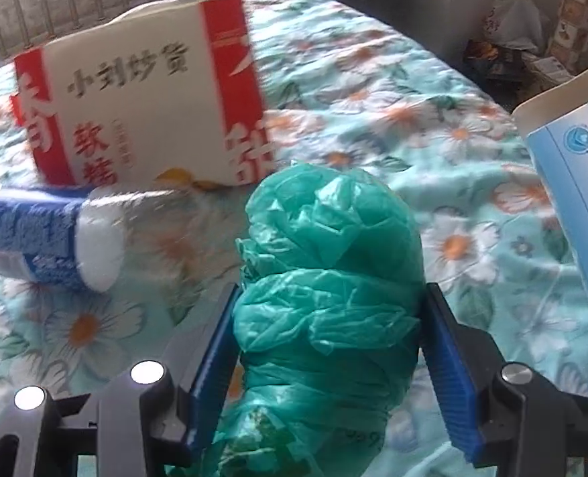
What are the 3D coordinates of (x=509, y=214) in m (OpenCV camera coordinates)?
(0.158, -0.015, 0.272)

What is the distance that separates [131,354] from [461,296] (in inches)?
7.69

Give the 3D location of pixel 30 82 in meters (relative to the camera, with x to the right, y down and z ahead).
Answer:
(-0.179, -0.098, 0.220)

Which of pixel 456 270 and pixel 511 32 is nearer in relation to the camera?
pixel 456 270

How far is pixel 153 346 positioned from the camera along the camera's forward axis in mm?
216

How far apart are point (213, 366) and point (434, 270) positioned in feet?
0.625

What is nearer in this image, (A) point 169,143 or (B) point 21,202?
(B) point 21,202

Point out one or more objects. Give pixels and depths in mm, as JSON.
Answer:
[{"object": "plastic bottle", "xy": [37, 238], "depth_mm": 198}, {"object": "crumpled green plastic bag", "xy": [326, 321], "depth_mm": 90}]

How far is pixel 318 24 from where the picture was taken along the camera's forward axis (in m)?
0.439

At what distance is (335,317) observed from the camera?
0.090 m

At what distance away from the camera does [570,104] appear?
176mm

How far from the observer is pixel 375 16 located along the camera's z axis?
4.031 feet

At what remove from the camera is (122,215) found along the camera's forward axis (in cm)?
21.0

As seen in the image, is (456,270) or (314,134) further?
(314,134)

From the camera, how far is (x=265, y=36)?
0.417 m

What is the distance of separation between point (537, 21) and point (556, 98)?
155.5 centimetres

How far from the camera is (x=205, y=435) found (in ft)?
0.249

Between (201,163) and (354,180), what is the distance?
17.7 cm
